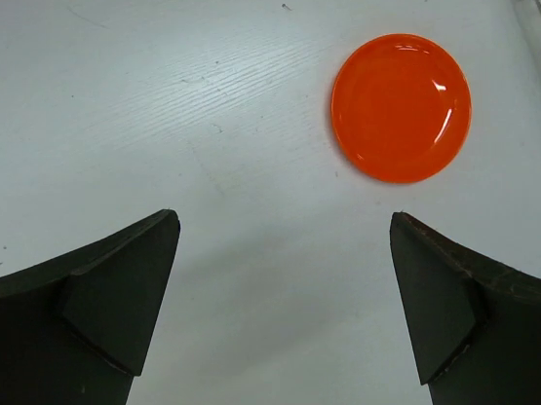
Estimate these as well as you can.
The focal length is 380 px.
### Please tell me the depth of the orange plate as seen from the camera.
15.6 inches, roughly.

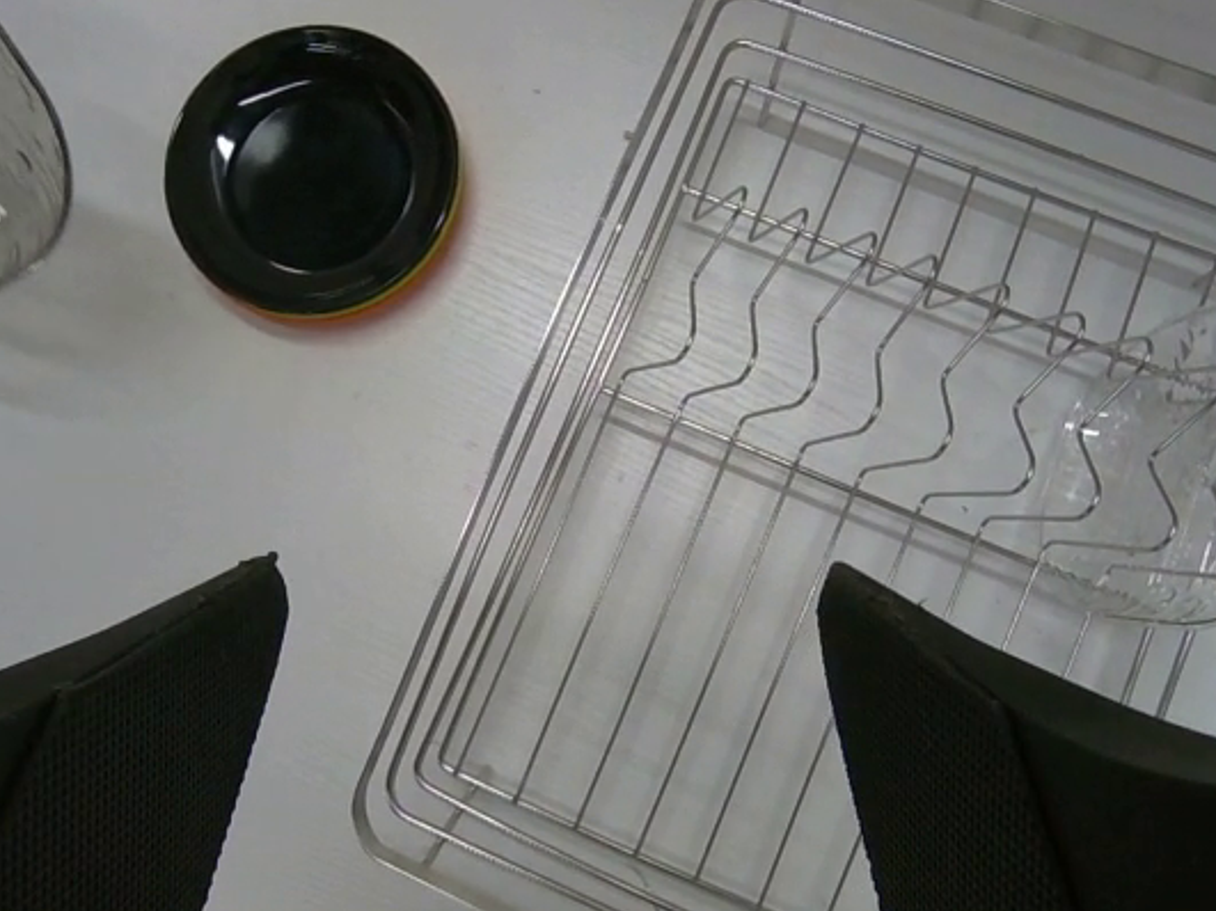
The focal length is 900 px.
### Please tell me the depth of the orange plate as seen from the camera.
17.5 inches, roughly.

